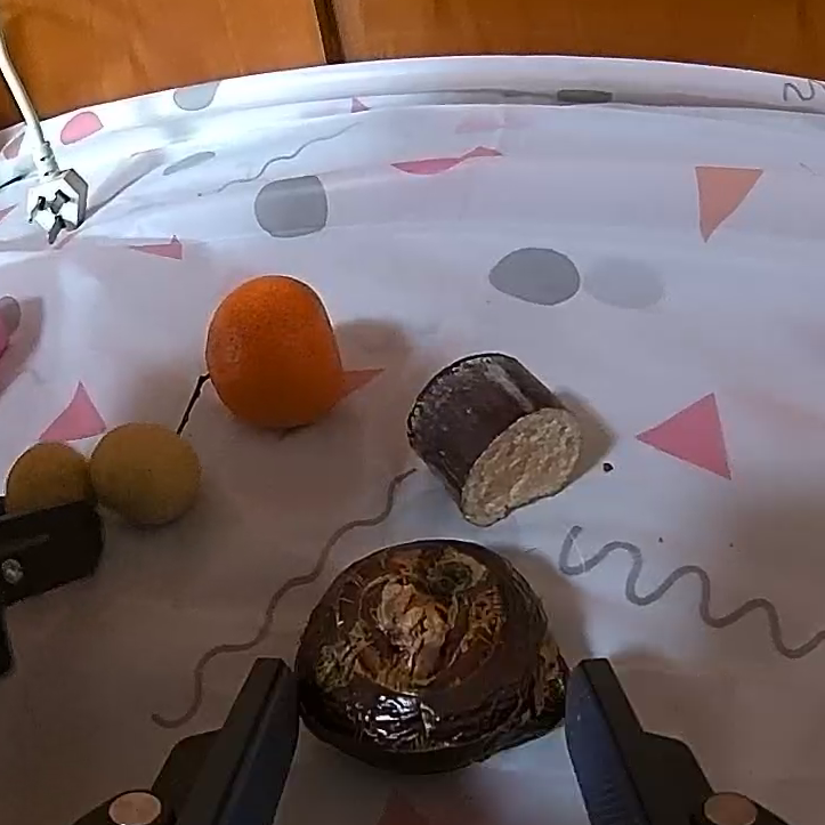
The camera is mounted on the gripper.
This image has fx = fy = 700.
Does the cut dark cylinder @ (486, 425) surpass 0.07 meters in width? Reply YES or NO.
NO.
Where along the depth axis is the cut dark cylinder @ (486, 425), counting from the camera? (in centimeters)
14.8 centimeters.
